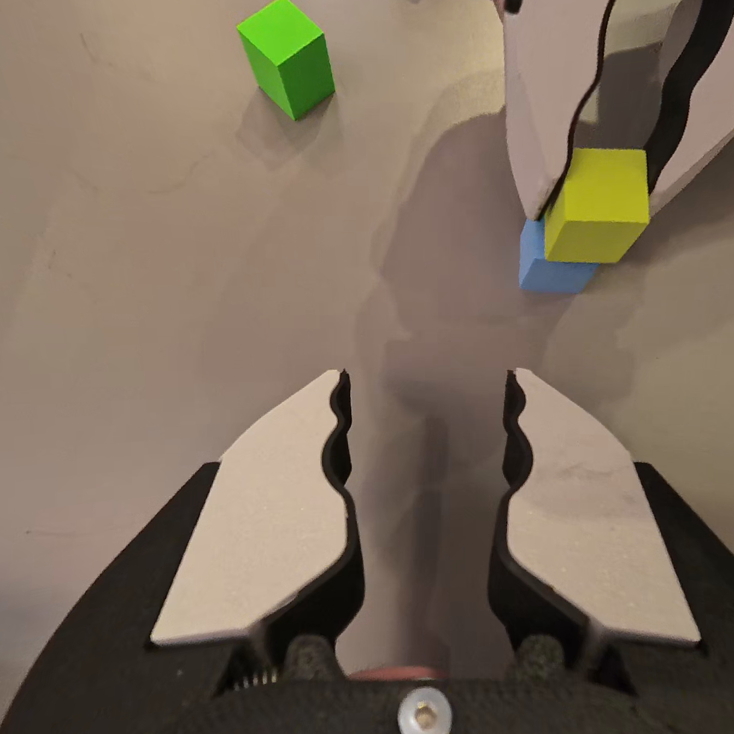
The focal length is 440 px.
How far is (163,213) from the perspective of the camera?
0.210m

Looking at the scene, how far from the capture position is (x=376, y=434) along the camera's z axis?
0.172 m

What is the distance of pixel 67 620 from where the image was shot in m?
0.066

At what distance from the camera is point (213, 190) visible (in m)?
0.211

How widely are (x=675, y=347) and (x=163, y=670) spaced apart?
197mm

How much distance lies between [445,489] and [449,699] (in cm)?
11.9

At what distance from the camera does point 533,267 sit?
0.166m

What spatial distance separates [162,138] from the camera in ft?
0.725

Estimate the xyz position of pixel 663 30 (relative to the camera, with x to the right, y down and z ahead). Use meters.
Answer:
(0.148, -0.164, 0.215)

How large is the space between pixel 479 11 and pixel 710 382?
0.207 meters

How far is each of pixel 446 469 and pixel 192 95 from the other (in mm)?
202

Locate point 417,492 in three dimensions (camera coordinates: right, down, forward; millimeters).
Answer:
(21, 49, 163)

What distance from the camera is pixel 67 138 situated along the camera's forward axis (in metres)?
0.225

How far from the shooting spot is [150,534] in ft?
0.259

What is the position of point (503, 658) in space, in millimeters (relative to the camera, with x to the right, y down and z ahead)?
(50, 105, 143)

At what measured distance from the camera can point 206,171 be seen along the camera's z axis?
214 millimetres

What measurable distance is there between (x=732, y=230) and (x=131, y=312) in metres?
0.260
